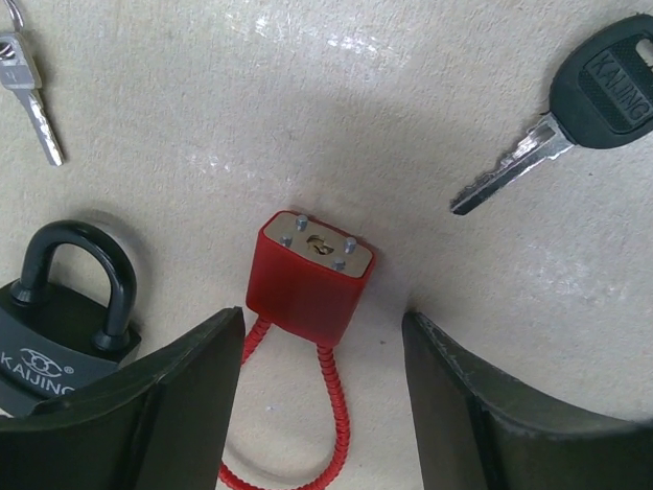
<question>Between point (506, 93) and point (403, 225), how far is it? Report lengths in centimetres. Leave out the unit.</question>
<answer>4.6</answer>
<question>Please tell me whether point (557, 118) or point (112, 333) is farther from the camera.</question>
<answer>point (112, 333)</answer>
<question>Is the distance from the camera to point (83, 340) greater than the distance to point (506, 93)?</question>
<answer>Yes.</answer>
